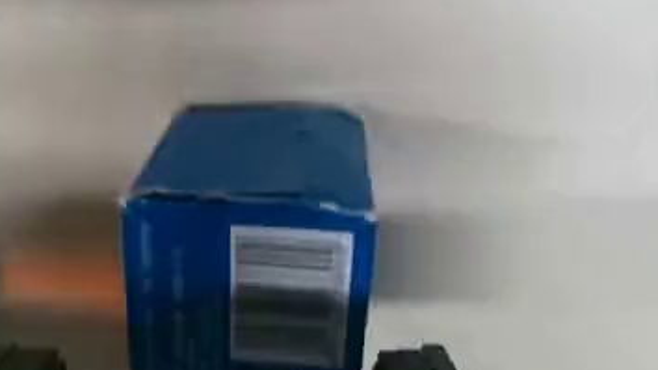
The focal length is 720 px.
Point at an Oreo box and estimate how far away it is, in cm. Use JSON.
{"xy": [250, 222], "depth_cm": 14.8}
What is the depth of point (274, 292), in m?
0.153
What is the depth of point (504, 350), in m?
0.224
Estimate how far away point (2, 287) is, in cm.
23.9
